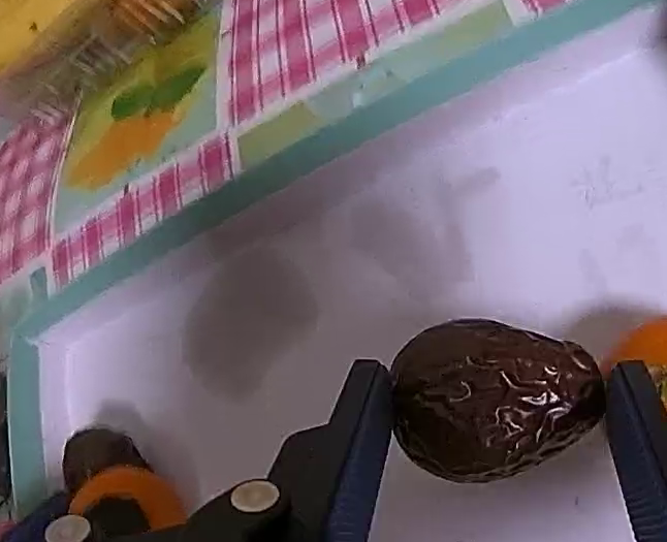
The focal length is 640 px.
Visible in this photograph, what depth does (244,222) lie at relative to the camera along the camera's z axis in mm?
217

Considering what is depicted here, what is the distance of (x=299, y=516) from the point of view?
80 millimetres

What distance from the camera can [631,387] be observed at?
9.7 centimetres

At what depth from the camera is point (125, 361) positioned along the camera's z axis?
0.805 ft

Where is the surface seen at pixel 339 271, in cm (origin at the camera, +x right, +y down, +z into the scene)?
(0.2, 0.0, 20.2)

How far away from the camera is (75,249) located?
0.286 metres

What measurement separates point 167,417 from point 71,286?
0.065 metres

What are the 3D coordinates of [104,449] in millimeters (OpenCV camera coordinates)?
(-80, 60, 201)

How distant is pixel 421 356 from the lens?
0.123 meters

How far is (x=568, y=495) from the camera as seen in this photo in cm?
14.5

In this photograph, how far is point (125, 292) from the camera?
0.243 meters

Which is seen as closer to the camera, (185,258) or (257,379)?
(257,379)

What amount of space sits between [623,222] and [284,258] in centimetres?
11.1

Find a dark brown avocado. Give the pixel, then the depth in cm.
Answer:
(497, 415), 11.2 cm

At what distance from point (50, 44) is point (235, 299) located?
0.590 ft

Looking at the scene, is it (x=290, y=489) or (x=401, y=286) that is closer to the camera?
(x=290, y=489)

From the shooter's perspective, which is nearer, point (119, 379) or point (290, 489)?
point (290, 489)
